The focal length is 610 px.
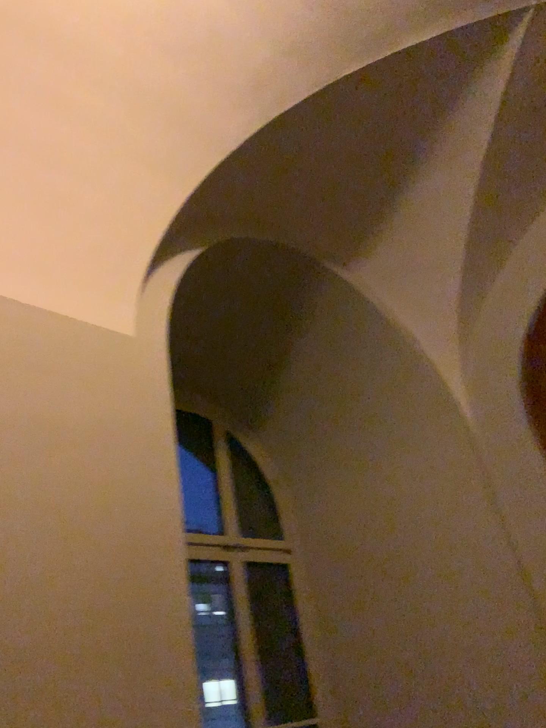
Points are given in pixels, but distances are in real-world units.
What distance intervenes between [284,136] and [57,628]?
8.00ft

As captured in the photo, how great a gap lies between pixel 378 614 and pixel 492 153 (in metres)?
2.91

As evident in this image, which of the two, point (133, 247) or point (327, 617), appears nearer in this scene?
point (133, 247)

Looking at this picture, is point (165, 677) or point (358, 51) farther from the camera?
point (358, 51)

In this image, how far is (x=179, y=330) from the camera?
12.7 ft

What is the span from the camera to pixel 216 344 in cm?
413

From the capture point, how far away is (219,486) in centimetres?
423

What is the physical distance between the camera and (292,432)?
4.51 meters

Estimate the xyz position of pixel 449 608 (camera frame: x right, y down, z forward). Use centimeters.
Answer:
(105, 148, 356)

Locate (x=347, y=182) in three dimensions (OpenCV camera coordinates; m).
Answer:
(0.45, -1.03, 3.59)

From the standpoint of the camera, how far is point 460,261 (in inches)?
159

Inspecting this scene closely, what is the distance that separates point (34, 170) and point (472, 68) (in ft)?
7.57

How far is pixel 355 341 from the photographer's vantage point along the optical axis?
164 inches

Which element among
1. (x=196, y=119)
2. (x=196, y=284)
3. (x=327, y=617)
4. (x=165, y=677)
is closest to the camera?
(x=165, y=677)

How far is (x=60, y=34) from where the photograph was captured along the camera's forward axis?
2236 mm

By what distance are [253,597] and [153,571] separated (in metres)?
2.64

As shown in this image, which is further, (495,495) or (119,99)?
(495,495)

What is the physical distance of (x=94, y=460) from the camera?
194 centimetres

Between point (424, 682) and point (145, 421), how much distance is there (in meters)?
2.52

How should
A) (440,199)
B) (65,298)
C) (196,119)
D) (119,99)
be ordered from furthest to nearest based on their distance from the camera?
(440,199) → (196,119) → (119,99) → (65,298)

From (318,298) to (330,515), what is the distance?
1.53 metres

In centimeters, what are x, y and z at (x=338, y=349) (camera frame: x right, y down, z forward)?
(46, -5, 421)

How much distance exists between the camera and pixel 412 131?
341 cm
